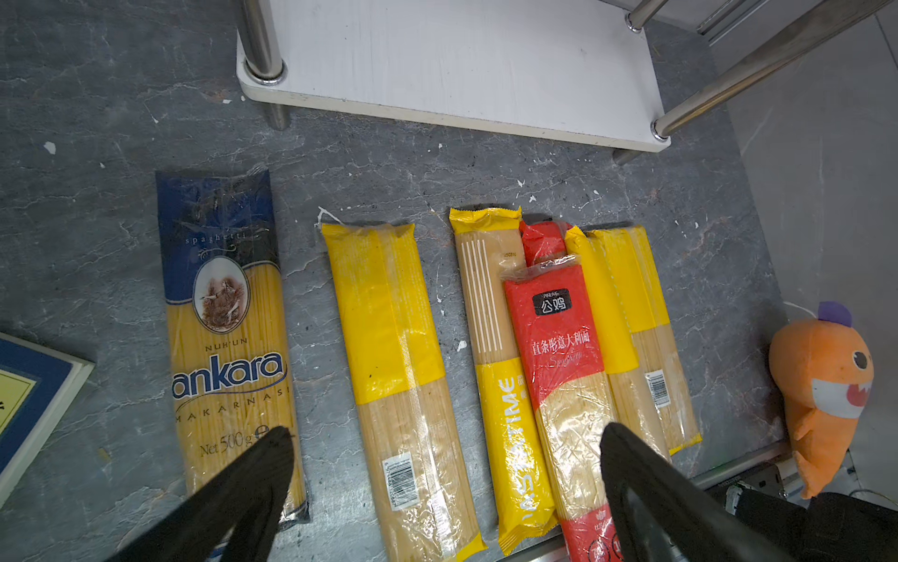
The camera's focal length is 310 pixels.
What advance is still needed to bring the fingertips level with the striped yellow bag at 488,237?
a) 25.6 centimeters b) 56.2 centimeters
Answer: a
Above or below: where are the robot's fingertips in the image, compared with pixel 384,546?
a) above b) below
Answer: a
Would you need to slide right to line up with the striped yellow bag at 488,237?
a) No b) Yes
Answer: b
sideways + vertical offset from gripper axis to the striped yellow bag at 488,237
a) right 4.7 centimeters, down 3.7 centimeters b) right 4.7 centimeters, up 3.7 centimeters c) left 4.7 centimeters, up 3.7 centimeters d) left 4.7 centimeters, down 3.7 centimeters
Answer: a
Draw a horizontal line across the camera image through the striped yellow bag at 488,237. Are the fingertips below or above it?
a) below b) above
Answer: a
